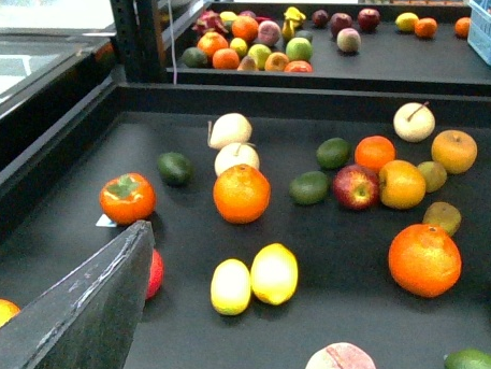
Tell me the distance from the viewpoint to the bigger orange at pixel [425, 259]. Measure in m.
0.592
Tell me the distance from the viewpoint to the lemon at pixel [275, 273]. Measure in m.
0.592
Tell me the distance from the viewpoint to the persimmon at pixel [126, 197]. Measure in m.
0.718
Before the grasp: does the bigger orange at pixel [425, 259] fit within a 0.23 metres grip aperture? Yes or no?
yes
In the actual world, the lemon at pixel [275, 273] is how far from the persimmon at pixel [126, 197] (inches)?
11.7
